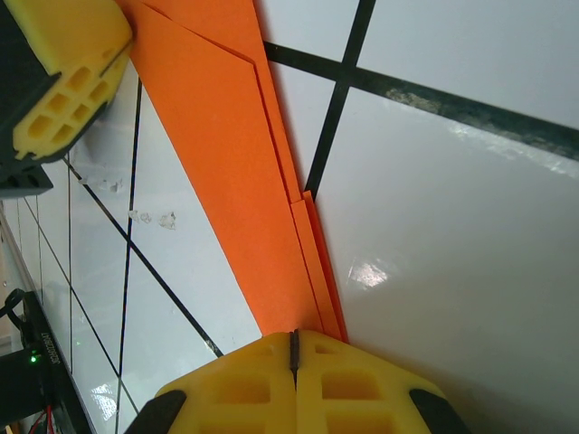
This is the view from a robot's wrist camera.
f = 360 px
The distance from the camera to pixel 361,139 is 0.074m.
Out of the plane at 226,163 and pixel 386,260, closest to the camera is pixel 386,260.
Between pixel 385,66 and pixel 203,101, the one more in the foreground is pixel 385,66.
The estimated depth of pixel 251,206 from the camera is 0.100m.
